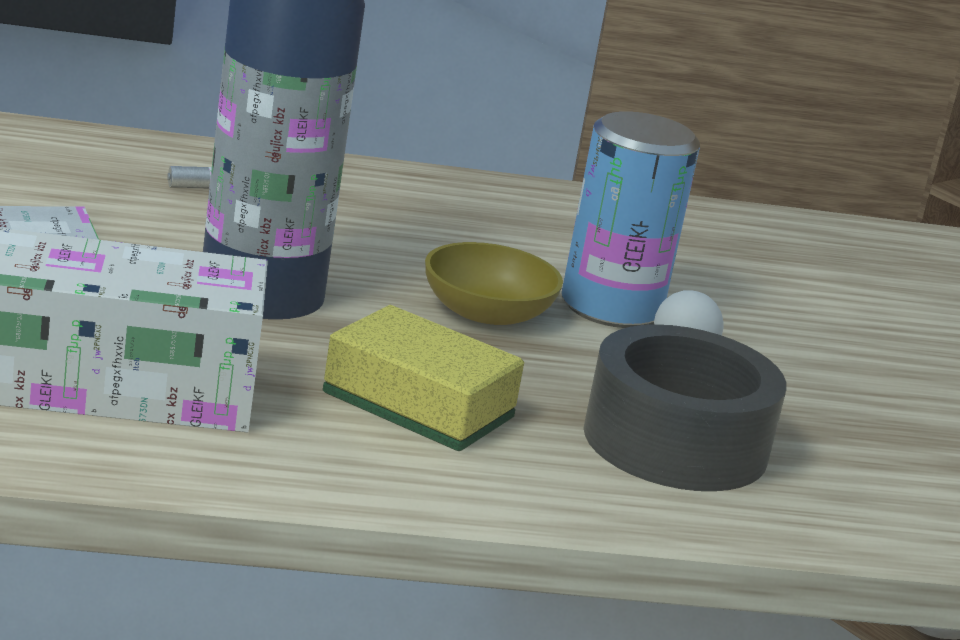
<question>How wide is the roll of tape, for grasping purposes in centimeters?</question>
<answer>10.2 centimeters</answer>
<question>How wide is the can, for grasping purposes in centimeters?</question>
<answer>6.4 centimeters</answer>
<question>What would a ruler say the sponge at (x=423, y=376) is, lengthwise in centimeters?</question>
<answer>11.0 centimeters</answer>
<question>What is the true length of the can, not its size in pixels in centimeters?</question>
<answer>13.3 centimeters</answer>
